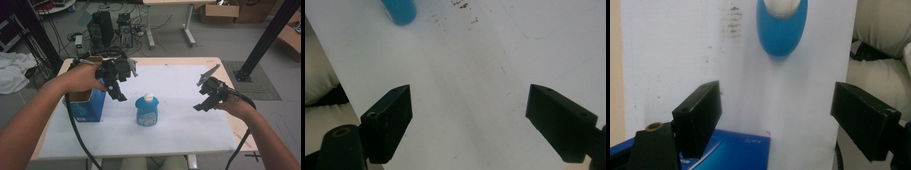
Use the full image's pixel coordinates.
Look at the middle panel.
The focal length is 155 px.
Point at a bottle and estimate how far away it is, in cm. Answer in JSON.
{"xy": [399, 11], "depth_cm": 21.8}
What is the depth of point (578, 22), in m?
0.27
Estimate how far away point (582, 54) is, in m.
0.26
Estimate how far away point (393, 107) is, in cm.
7.6
